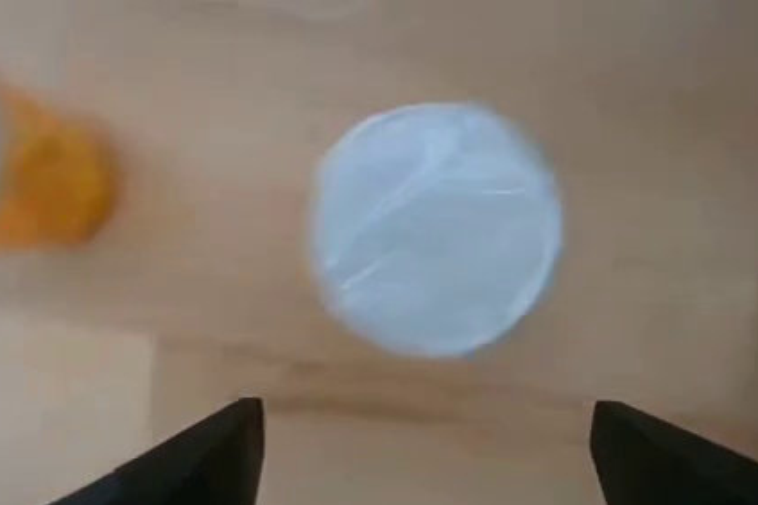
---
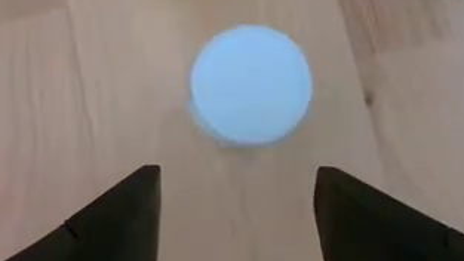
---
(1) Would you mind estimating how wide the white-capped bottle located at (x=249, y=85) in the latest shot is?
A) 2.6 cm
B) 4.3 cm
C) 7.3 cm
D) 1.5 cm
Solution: A) 2.6 cm
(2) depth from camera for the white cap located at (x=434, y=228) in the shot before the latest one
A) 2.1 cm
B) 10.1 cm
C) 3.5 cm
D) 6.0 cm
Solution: B) 10.1 cm
